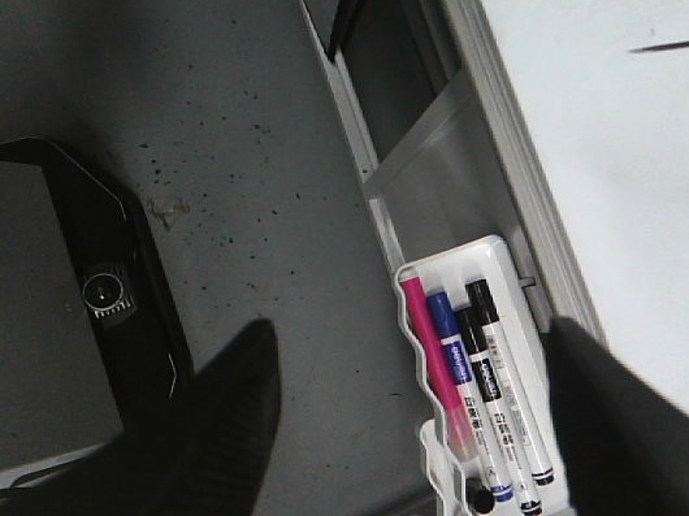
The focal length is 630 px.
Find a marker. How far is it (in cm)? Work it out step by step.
Pixel: (477, 289)
Edge pixels: (474, 281), (547, 484)
Apparent span = √((547 − 474)² + (484 − 281)²) = 216 px
Actual span ≈ 14.4 cm
Depth = focal length × actual span ÷ apparent span = 630 × 14.4 ÷ 216 = 42.0 cm
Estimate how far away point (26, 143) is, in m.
0.90
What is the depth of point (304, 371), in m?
1.05
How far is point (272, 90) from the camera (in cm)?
114.7
